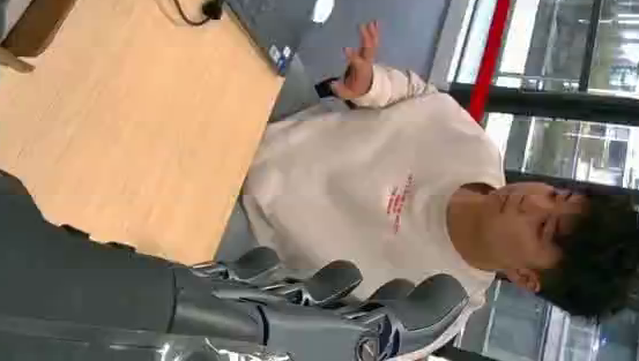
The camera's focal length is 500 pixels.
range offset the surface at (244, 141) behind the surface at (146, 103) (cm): 18.3
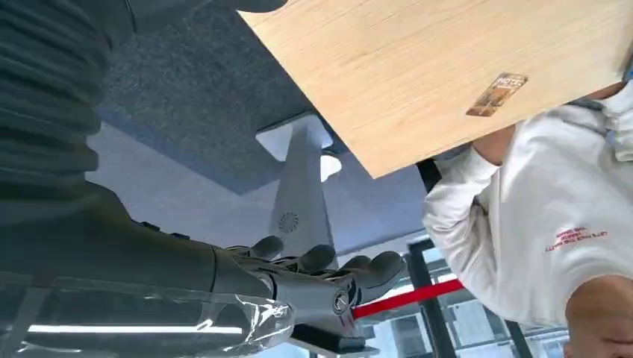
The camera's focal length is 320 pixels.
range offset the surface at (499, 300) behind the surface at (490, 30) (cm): 45.1
